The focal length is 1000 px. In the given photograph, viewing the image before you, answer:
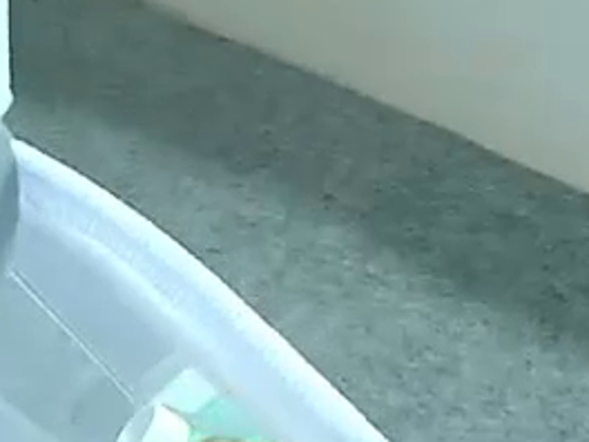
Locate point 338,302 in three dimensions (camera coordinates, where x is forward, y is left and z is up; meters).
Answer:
(0.426, -0.018, -0.035)

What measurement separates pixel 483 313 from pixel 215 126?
7.34 inches

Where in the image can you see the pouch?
(340, 434)

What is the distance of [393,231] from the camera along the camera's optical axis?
46.8 cm

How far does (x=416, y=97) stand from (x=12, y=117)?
216 mm

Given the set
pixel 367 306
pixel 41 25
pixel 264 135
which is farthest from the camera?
pixel 41 25

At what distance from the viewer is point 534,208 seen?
19.21 inches

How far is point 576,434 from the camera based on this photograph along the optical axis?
14.68 inches

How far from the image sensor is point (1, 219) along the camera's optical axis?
15.8 cm

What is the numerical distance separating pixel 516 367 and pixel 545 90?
6.22 inches

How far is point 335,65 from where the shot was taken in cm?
58.1

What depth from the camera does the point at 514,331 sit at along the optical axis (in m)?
0.417

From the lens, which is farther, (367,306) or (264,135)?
(264,135)

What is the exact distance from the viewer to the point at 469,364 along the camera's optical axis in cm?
39.9

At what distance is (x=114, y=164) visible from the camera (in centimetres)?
50.3

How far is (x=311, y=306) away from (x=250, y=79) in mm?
196

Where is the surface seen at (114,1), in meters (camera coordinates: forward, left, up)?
(0.651, 0.115, 0.140)

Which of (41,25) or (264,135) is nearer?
(264,135)
